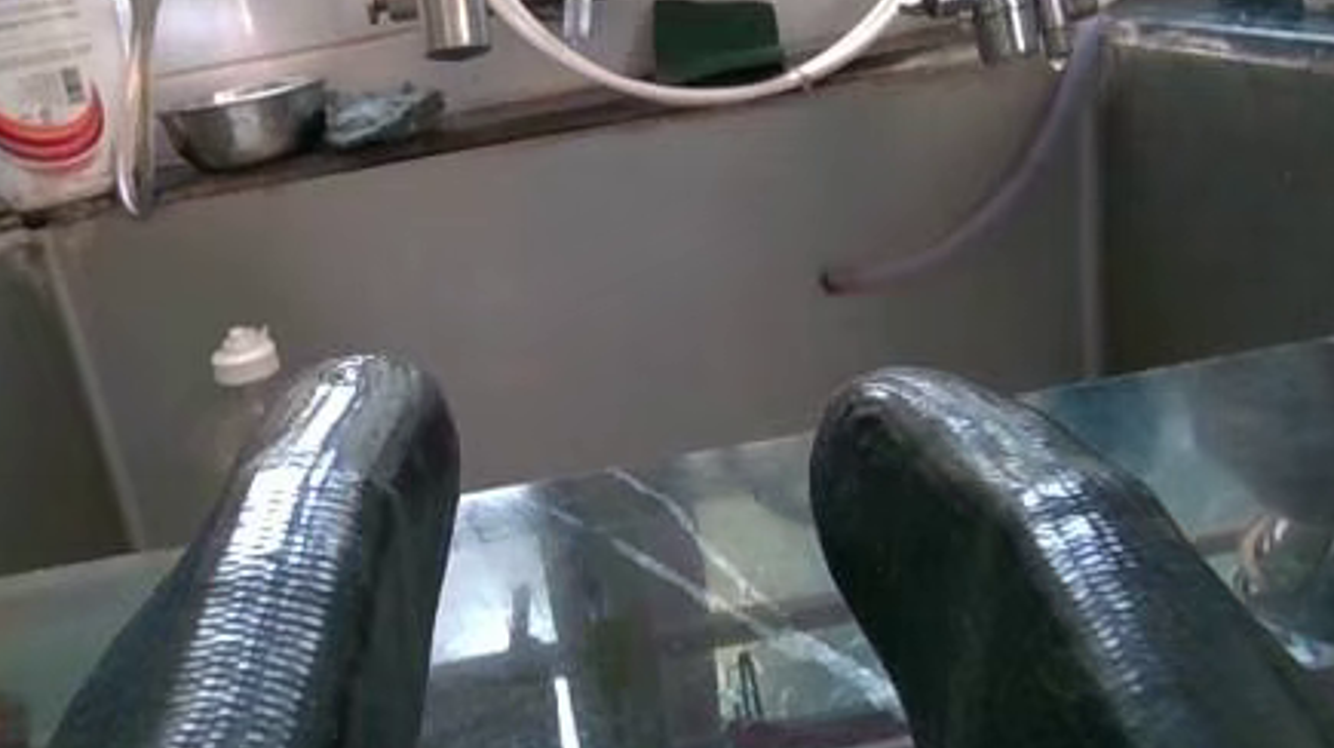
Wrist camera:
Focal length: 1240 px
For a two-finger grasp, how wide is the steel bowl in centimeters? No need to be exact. 4 centimetres
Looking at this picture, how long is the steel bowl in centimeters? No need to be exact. 7 centimetres
